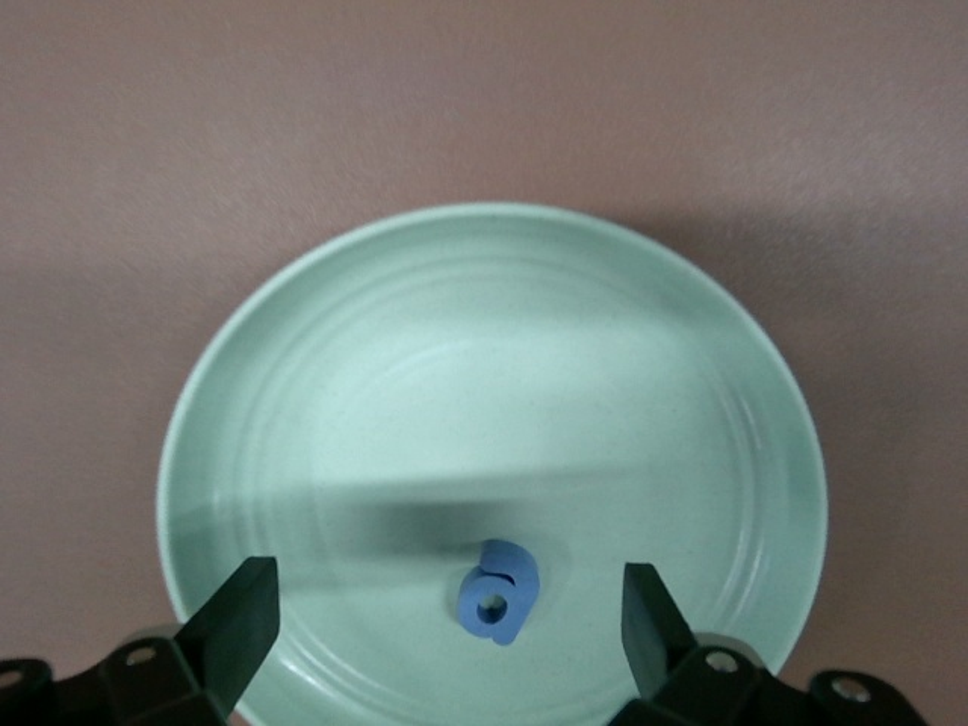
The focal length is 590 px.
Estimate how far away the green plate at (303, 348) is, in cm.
17.0
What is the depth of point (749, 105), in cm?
17.4
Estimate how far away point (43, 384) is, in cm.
19.3
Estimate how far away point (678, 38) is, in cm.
17.0
